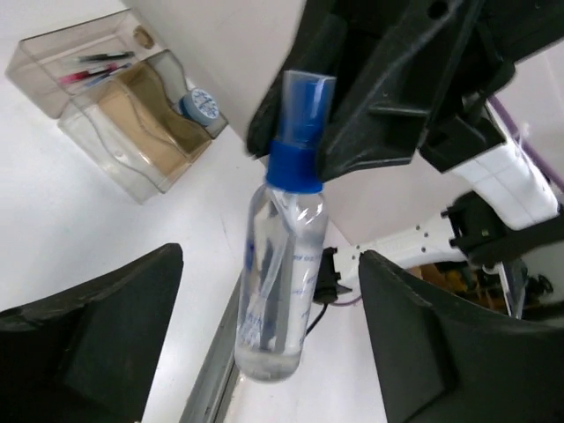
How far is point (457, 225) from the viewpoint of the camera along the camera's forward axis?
479 mm

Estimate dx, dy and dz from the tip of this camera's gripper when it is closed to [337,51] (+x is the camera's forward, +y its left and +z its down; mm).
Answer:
(8, -31, -91)

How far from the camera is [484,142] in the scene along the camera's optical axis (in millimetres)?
277

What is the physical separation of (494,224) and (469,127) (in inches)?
9.36

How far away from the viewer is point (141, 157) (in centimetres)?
54.0

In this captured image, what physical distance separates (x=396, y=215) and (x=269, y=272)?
2.581ft

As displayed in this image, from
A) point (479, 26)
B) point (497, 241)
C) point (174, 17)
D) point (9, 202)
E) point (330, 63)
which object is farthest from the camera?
point (174, 17)

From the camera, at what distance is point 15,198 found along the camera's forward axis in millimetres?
386

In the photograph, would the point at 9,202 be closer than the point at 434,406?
No

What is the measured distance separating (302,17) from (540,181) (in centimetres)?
35.6

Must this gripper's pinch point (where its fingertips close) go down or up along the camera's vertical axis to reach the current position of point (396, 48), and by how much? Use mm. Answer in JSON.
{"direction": "up", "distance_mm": 76}

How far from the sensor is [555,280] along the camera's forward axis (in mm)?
4947

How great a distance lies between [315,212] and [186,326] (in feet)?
1.398

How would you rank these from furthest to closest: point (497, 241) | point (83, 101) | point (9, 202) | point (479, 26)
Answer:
point (83, 101) > point (497, 241) > point (9, 202) > point (479, 26)

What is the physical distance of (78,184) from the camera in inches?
17.64

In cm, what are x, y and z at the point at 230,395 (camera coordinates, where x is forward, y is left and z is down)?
(50.6, 7.6, 26.6)

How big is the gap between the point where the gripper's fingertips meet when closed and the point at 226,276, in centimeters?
45.6

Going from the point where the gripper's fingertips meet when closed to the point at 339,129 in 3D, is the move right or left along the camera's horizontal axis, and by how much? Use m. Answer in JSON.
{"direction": "right", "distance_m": 0.025}

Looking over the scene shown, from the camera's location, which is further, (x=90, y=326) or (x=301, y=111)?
(x=301, y=111)

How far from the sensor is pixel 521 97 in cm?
61.4

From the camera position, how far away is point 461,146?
27.0 centimetres

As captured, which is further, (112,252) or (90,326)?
(112,252)

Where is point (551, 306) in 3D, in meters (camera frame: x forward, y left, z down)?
(4.614, -3.628, 1.235)

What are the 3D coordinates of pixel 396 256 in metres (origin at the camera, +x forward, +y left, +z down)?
(0.522, -0.172, 0.064)

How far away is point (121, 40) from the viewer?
1.944 ft

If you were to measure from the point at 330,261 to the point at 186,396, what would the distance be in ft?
0.975

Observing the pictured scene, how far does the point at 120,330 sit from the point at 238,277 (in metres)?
0.520
